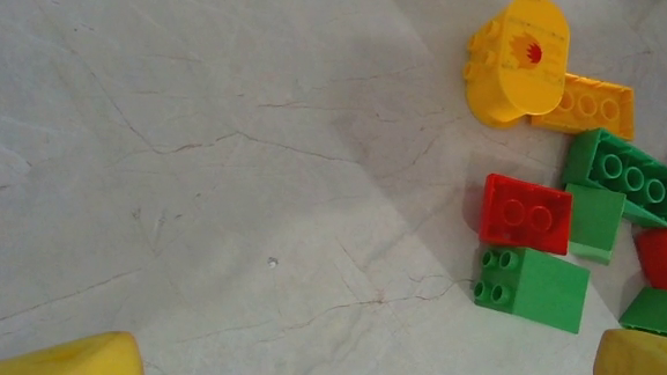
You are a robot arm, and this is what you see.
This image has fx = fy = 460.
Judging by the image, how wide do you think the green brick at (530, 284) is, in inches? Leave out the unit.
1.2
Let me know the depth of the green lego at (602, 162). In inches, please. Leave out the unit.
9.4
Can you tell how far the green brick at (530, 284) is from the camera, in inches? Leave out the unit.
8.1
